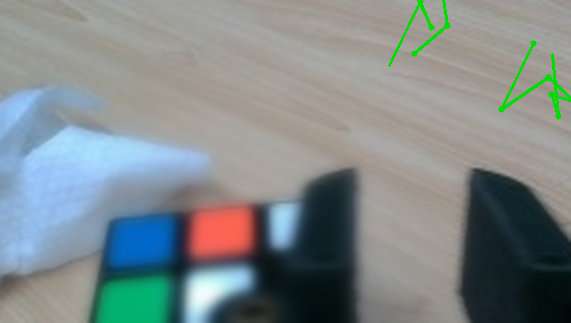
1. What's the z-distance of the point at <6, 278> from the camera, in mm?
210 mm
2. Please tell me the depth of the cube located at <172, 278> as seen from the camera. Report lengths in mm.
126 mm
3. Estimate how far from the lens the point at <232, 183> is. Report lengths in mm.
236 mm
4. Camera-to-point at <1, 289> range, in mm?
207 mm
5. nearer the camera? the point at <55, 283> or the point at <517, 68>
the point at <55, 283>
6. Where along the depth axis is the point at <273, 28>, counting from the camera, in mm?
325 mm
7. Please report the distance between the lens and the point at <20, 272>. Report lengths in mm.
204 mm
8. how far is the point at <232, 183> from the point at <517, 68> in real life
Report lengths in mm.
150 mm
